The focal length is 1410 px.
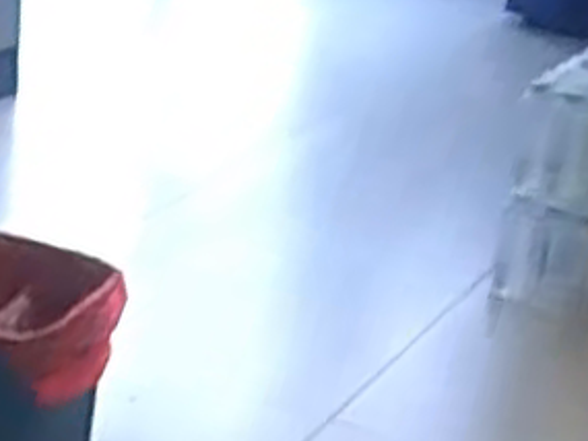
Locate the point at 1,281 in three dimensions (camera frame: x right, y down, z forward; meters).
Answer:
(-0.360, 0.074, 1.735)

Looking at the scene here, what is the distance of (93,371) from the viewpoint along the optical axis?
1693mm

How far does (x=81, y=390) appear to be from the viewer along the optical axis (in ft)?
5.49

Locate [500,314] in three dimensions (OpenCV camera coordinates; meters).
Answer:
(0.338, 0.153, 2.324)

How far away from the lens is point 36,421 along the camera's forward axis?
5.463 feet

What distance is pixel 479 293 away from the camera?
7.633ft

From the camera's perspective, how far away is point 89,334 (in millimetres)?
1650

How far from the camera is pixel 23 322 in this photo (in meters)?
1.72

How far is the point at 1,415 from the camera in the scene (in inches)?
65.01

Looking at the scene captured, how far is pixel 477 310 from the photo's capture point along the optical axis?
7.613 feet

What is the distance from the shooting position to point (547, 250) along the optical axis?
2.26 metres
